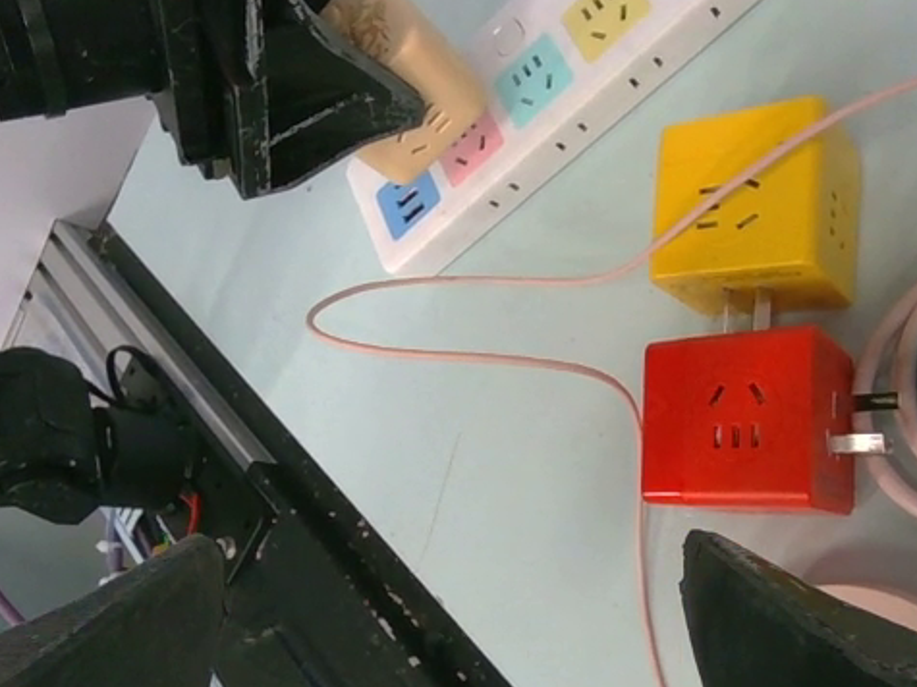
Prompt: Suppose the photo is turned upside down. Does the white power strip end up nearer the top than the yellow cube at (769, 246)?
Response: No.

Prompt: From the camera's perspective, should a hand pushing the white power strip sideways away from the gripper start on its right or left side?
Response: Left.

Prompt: After a horizontal flip of the picture, which one should I tell a viewer is the leftmost, the yellow cube at (769, 246) or the white power strip?
Response: The yellow cube.

Prompt: Cropping away the lower part of the picture bit by bit, which of the yellow cube at (769, 246) or the white power strip is the last to remain?
Response: The white power strip.

Prompt: Of the two sideways gaps around the yellow cube at (769, 246), is the gap to the left border the larger one?
Response: Yes.

